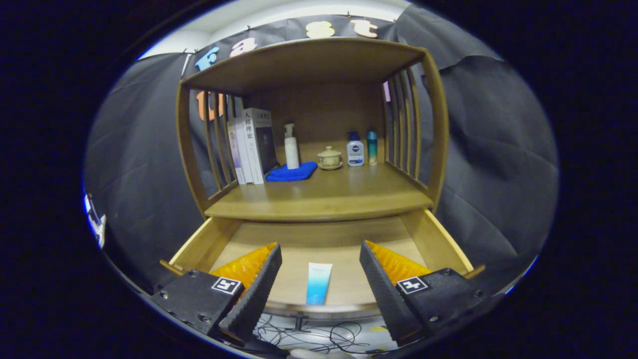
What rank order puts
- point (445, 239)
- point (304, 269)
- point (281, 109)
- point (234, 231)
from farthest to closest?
point (281, 109)
point (234, 231)
point (304, 269)
point (445, 239)

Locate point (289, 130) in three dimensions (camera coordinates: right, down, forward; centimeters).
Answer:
(-12.2, -21.3, 54.6)

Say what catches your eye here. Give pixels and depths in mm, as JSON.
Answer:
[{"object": "opened drawer", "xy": [199, 244], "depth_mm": 249}]

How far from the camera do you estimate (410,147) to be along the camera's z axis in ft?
1.238

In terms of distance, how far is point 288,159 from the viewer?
1.867 feet

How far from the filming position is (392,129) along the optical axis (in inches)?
20.22

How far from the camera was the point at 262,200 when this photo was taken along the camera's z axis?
37.1cm

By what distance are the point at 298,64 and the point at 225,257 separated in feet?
1.953

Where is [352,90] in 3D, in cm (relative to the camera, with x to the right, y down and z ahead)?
(10.9, -39.2, 50.1)

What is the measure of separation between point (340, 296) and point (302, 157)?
21.41 inches

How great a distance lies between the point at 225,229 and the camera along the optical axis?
357 millimetres

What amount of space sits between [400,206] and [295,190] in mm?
259

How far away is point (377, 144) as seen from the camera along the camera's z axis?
0.568 meters

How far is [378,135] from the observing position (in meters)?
0.566

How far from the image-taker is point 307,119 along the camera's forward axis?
0.556 metres

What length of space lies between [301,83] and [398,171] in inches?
19.10

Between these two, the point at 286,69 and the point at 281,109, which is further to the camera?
the point at 281,109

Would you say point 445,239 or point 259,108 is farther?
point 259,108
